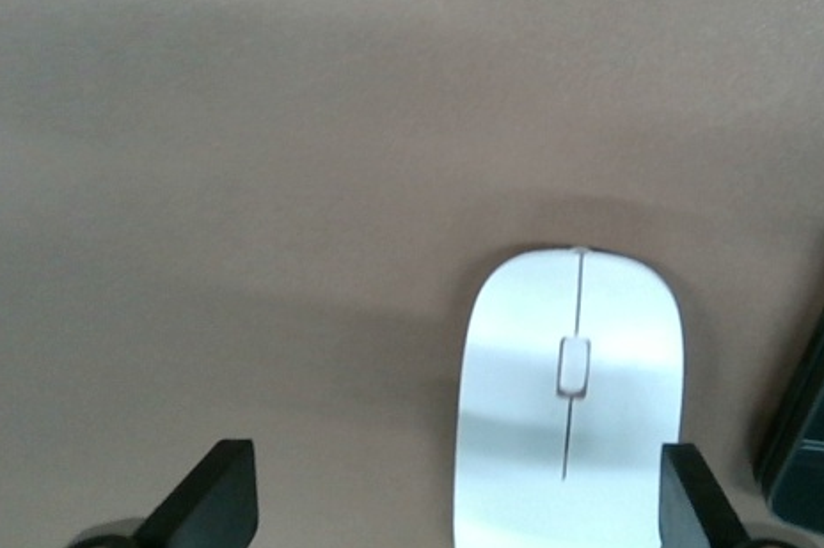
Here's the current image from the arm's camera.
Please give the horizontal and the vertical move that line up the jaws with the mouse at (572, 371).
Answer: Right: 2.8 cm, up: 2.6 cm
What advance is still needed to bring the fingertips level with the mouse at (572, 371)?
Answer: 0.6 cm
